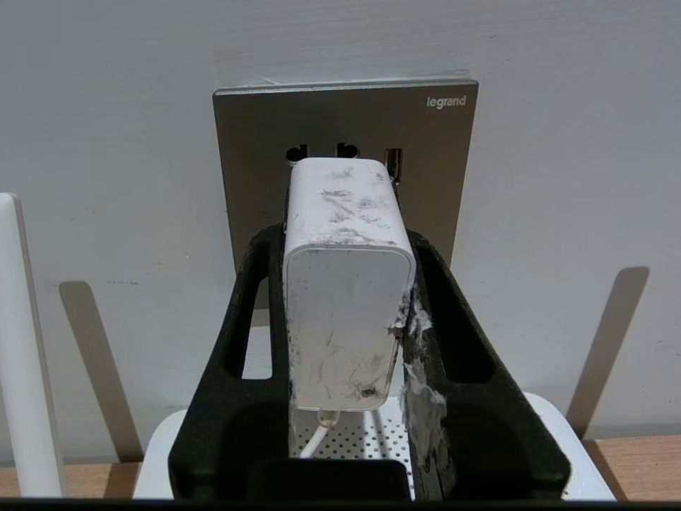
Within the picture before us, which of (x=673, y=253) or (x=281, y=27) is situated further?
(x=673, y=253)

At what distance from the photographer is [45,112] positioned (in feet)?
0.518

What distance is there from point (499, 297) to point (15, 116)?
8.33 inches

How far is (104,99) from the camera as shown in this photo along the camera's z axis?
15.8 cm

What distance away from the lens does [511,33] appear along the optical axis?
0.166 m

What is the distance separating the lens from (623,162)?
0.637ft

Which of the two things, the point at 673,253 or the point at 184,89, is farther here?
the point at 673,253

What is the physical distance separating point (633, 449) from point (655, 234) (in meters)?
0.138

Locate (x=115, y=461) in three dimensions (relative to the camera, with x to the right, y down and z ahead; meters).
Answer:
(-0.127, 0.117, 0.249)

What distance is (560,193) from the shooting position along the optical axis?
0.197 metres

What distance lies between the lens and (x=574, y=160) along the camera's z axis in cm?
19.1

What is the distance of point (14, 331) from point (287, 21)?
136 millimetres

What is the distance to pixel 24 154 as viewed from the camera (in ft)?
0.537

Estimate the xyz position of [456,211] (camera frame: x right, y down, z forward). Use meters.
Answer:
(0.045, -0.018, 0.189)

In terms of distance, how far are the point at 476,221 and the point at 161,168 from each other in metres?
0.129

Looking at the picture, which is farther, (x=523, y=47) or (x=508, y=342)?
(x=508, y=342)

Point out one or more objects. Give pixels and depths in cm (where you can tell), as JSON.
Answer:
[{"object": "adapter", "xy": [346, 284]}, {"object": "wall socket", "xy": [448, 163], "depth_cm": 17.7}]

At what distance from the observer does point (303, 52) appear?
16.0cm
